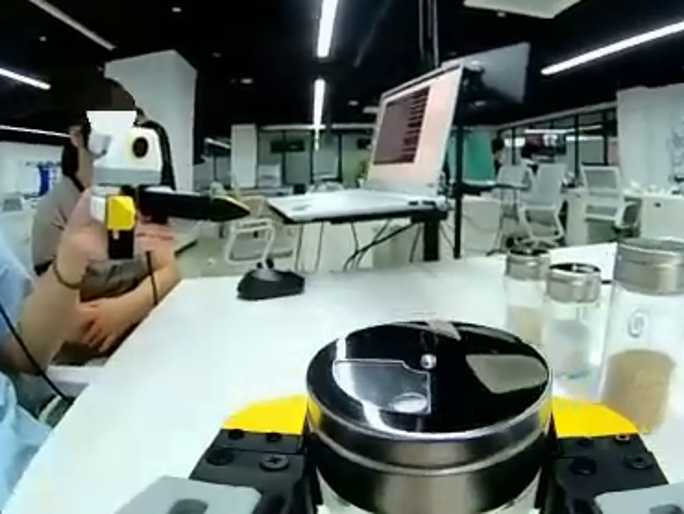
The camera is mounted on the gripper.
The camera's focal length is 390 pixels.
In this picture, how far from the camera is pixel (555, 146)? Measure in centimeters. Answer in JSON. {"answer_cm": 434.9}
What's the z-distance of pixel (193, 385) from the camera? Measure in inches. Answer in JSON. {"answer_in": 12.2}
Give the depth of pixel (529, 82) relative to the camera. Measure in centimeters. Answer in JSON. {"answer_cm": 160.9}
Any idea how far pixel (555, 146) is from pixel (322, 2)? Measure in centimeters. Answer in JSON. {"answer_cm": 337.7}
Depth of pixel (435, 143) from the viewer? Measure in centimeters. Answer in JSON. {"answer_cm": 64.3}
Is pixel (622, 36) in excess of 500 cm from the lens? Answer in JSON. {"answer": false}
